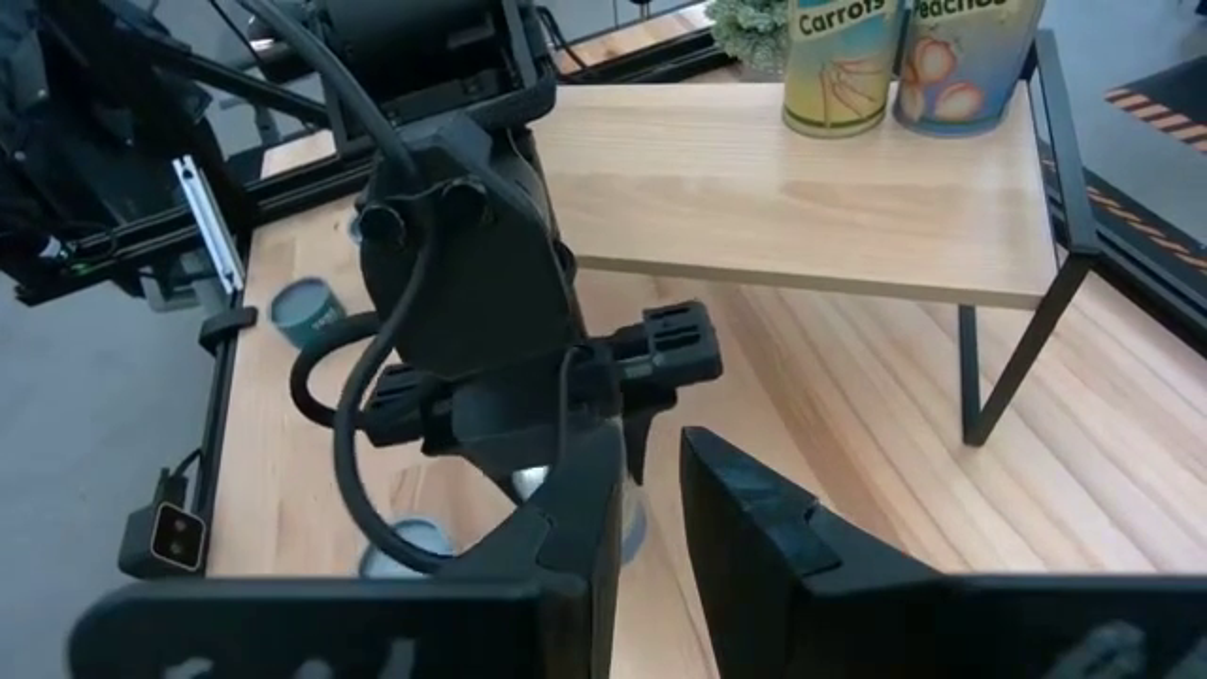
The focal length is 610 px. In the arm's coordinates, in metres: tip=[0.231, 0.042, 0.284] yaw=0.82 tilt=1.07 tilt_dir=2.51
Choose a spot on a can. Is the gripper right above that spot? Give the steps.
Can: pixel (970, 36)
Where the gripper would land: below the image
Offset right in the image ≈ 0.175 m
Offset up in the image ≈ 0.283 m
Image right, in the arm's axes = (cos(yaw), sin(yaw)) = (cos(0.82), sin(0.82)) = (0.682, 0.731)
Image up, in the arm's axes = (-sin(yaw), cos(yaw)) = (-0.731, 0.682)
Move = offset right × image right + offset up × image up = 0.175 × (0.682, 0.731) + 0.283 × (-0.731, 0.682) = (-0.088, 0.321) m
New position = tip + move = (0.231, 0.042) + (-0.088, 0.321) = (0.143, 0.363) m
Length of the move = √((-0.088)² + 0.321²) = 0.333 m
Lined up (within 0.02 m)? 0.333 ≥ 0.02, so no
